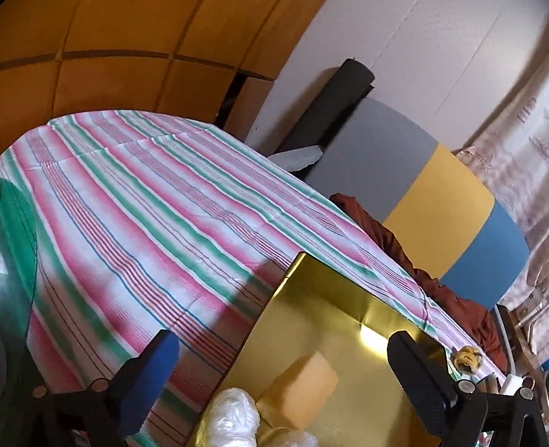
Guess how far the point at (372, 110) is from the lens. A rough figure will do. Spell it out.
Nine hundred fifty-two millimetres.

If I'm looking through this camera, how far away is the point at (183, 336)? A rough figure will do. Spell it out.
Two hundred seven millimetres.

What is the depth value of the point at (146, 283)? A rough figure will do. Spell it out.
Two hundred thirty-two millimetres.

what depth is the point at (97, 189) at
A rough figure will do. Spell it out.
Two hundred ninety-seven millimetres.

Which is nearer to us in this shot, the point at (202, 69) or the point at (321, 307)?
The point at (321, 307).

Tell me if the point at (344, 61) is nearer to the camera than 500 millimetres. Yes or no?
No.

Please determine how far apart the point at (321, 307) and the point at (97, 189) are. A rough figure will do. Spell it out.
Three hundred sixty-one millimetres.

